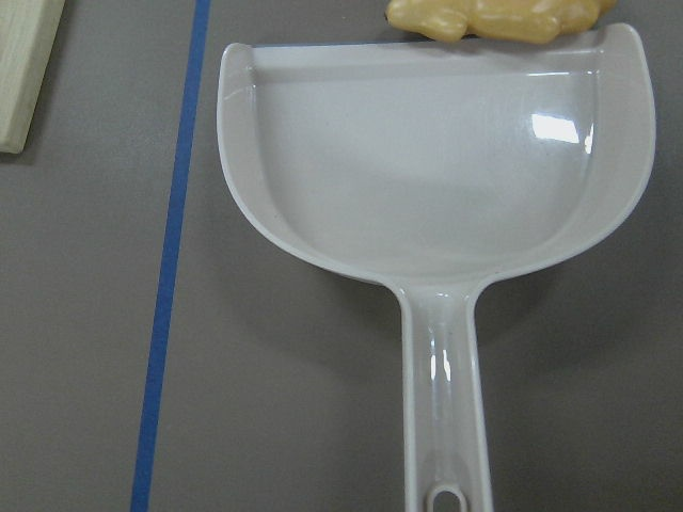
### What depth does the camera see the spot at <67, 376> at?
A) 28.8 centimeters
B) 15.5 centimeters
A)

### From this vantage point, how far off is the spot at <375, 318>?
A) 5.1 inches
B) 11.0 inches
B)

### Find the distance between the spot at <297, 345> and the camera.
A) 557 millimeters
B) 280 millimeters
B)

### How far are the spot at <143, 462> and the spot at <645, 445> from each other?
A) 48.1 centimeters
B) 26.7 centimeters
B)

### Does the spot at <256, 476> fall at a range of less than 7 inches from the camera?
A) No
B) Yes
A)

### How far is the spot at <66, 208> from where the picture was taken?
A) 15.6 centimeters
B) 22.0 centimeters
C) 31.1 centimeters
C)

